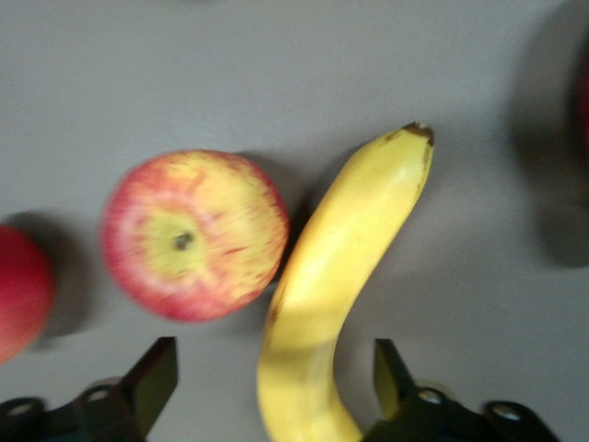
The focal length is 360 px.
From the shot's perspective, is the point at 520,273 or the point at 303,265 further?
the point at 520,273

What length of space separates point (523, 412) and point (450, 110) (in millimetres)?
131

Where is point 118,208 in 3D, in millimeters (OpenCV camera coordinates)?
(-67, -6, 132)

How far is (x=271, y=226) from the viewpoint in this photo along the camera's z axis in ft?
0.453

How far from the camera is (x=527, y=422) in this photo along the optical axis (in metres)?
0.095

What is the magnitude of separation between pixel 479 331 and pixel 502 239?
0.050 metres

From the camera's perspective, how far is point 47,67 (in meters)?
0.194

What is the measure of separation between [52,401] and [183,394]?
0.091 meters

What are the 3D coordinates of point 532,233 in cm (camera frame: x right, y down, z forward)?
(11.6, 0.4, 17.5)

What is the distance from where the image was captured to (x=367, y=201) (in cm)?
14.7

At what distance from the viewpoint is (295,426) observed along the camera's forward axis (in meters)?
0.162

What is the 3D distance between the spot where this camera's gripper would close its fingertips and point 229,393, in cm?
6.9

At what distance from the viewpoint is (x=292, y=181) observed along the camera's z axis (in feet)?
0.613

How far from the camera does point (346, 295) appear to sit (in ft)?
0.509

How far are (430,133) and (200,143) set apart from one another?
11.5 cm

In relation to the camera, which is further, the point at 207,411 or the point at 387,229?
the point at 207,411

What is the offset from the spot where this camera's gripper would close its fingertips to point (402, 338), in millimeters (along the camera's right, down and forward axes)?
(67, -1, 29)

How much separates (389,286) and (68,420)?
0.146 metres

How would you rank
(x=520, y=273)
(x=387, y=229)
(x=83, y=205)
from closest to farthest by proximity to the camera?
(x=387, y=229), (x=520, y=273), (x=83, y=205)

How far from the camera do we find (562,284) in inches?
6.97

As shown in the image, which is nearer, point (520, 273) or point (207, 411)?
point (520, 273)

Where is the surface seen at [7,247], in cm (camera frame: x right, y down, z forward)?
(-14.4, 1.1, 17.6)

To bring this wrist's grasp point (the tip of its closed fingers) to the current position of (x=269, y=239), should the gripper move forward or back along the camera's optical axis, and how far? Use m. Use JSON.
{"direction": "back", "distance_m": 0.028}

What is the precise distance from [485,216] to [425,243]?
0.104 feet

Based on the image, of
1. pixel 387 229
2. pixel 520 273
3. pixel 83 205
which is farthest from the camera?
pixel 83 205

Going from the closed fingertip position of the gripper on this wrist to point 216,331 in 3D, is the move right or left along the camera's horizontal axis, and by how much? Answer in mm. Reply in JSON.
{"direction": "left", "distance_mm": 37}

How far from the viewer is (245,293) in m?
0.137
